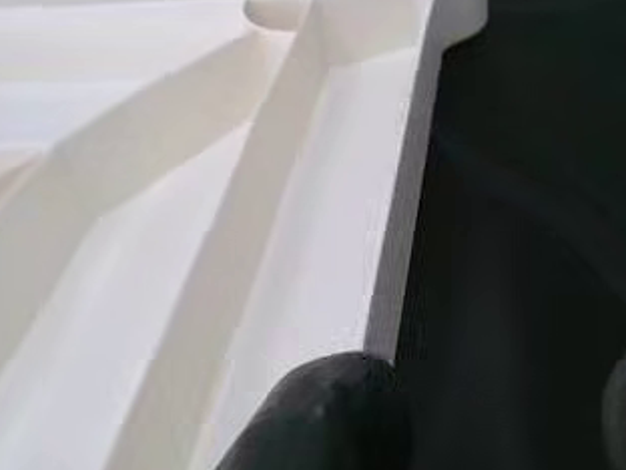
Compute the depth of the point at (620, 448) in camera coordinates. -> Approx. 0.090 meters.
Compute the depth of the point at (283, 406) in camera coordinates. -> Approx. 0.079 meters.
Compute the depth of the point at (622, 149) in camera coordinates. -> Approx. 0.261 meters.
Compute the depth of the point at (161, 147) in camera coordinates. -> Approx. 0.283 meters.
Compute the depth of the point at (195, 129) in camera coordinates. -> Approx. 0.290 meters.
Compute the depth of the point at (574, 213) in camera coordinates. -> Approx. 0.241 meters.
